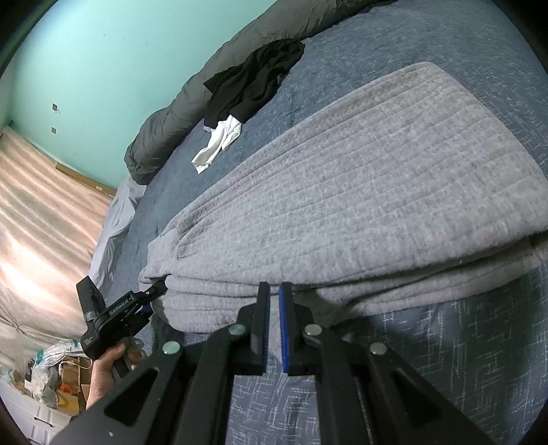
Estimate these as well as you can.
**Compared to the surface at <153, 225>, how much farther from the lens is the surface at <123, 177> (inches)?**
35.3

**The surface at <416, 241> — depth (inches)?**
3.0

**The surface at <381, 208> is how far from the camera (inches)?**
4.4

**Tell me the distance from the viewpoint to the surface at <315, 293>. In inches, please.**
5.0

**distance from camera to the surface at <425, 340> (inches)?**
3.6

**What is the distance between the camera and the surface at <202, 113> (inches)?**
29.3

